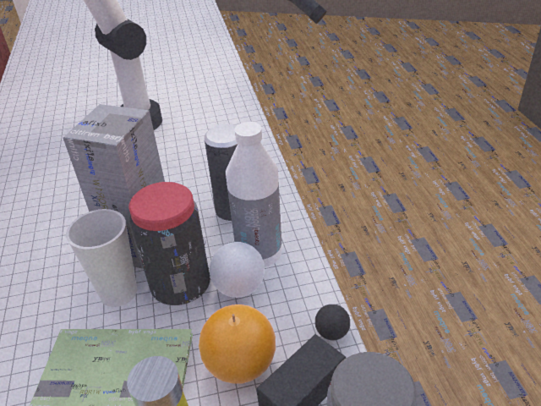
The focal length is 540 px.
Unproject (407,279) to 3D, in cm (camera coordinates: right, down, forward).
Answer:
(46.9, 26.3, 184.1)

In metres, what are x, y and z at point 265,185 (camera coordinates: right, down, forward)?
(-0.005, -0.020, 0.613)

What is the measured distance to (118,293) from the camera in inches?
25.19

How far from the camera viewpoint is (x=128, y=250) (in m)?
0.621

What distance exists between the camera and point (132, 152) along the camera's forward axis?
607mm

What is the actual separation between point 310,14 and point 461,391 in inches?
44.29

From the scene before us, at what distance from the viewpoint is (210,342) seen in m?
0.532

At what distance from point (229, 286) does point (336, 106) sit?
224.4 cm

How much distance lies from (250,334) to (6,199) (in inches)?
20.18

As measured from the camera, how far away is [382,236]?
2.008m

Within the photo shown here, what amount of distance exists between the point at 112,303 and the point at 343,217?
5.009 ft

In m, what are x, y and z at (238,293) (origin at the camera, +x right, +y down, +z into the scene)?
(-0.037, 0.105, 0.626)

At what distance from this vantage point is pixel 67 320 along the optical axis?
25.33 inches

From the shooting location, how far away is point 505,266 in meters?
1.863

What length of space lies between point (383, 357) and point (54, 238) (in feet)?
1.707

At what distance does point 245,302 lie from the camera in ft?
2.138

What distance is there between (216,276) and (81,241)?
164mm

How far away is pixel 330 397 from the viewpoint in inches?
16.51
